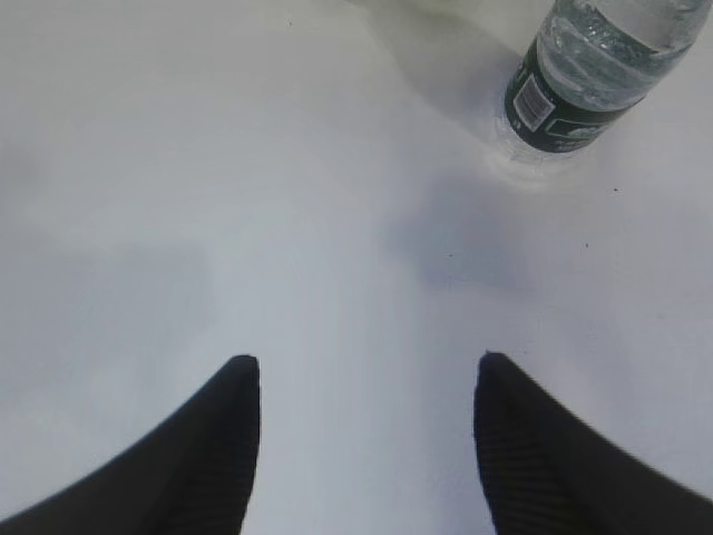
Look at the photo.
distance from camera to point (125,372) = 0.31 m.
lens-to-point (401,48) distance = 0.36 m.
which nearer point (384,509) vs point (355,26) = Point (384,509).
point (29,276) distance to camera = 0.32 m.
